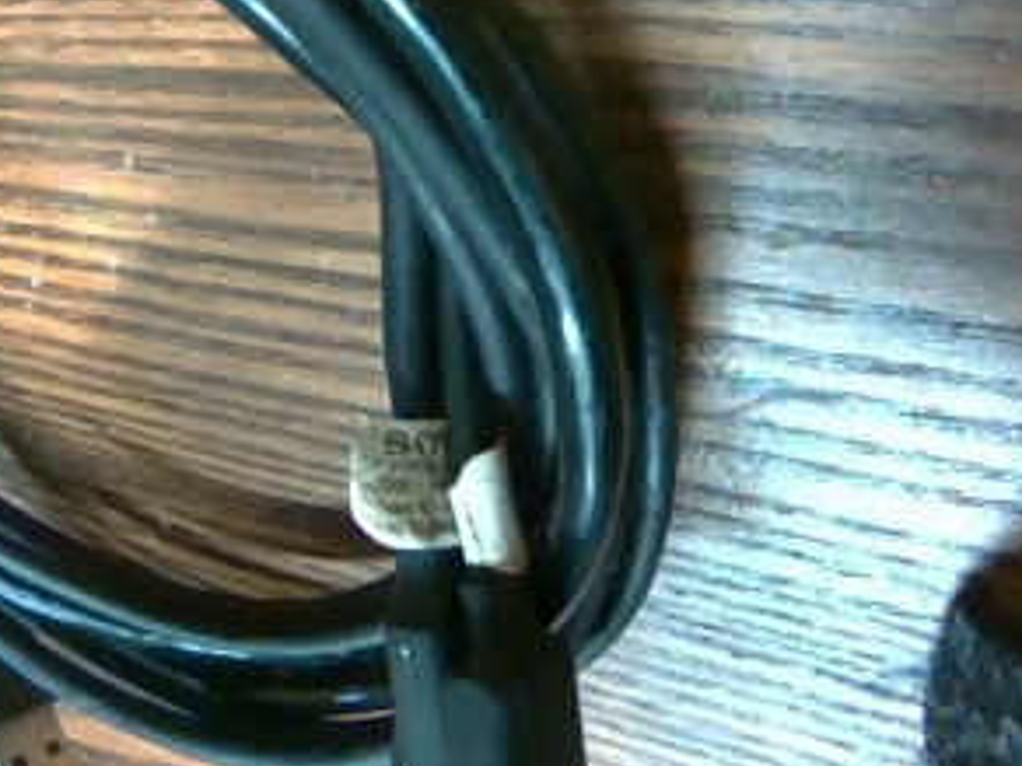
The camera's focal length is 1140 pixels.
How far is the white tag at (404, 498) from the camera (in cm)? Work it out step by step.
True span ≈ 1.1 cm
Edge pixels: (404, 421), (404, 547)
Span in pixels = 547 - 421 = 126 px
Depth = focal length * true span / span in pixels = 1140 * 1.1 / 126 = 10.0 cm
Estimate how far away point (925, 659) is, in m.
0.099
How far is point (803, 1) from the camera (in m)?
0.079
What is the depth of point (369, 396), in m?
0.115
